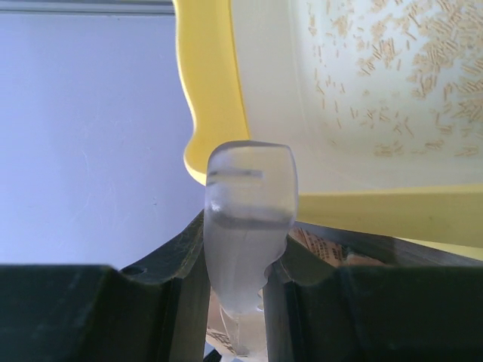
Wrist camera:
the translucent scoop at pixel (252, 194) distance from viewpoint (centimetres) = 8.6
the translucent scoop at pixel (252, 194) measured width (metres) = 0.025
